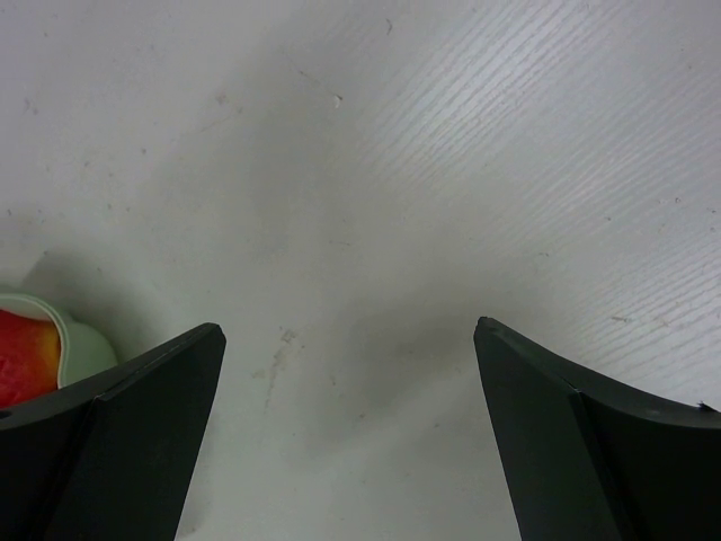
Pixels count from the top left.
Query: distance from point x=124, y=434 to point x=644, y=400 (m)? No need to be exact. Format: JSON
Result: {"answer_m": 0.10}
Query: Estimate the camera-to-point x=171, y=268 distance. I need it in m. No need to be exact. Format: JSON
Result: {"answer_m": 0.26}
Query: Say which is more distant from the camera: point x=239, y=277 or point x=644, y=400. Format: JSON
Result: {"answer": "point x=239, y=277"}
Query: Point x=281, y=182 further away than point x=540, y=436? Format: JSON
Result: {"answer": true}
